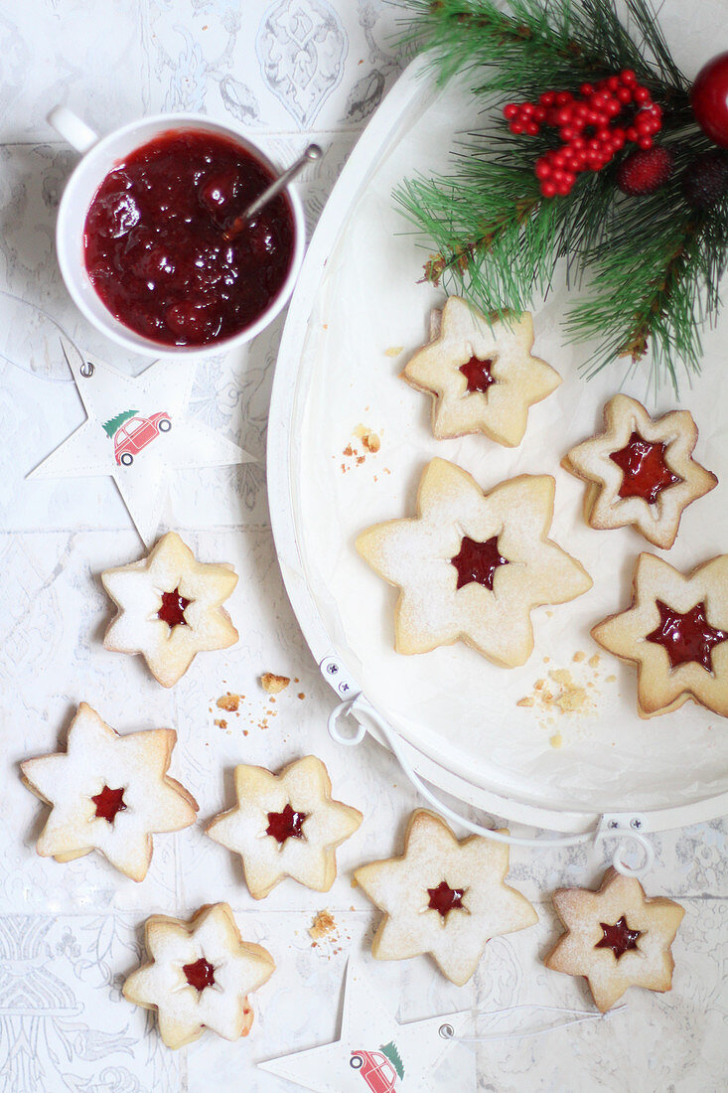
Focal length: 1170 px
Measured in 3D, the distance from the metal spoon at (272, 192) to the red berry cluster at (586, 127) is 130 mm.
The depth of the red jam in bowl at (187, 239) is 488 mm.
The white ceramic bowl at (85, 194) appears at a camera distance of 493 mm.
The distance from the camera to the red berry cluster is 474 mm.
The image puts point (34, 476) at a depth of 573 mm.
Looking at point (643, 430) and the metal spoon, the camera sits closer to the metal spoon.
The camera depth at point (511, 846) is 592 mm.
